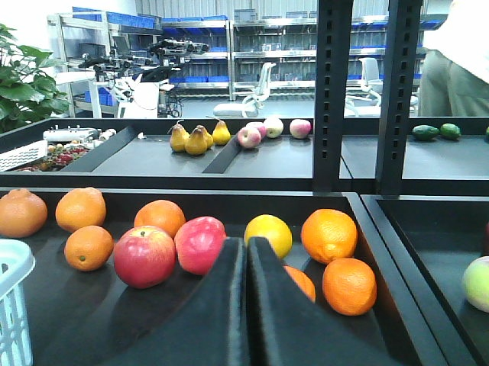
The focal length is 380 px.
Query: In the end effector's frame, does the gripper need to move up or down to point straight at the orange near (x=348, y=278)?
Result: down
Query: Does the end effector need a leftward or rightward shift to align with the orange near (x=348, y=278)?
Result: right
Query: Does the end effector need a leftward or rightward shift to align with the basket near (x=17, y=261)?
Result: left
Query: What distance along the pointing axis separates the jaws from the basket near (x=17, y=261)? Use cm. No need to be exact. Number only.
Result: 24
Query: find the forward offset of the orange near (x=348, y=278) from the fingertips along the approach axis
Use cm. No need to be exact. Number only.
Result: 32
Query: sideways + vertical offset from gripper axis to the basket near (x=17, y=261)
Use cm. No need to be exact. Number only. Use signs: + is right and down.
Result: -23, 16
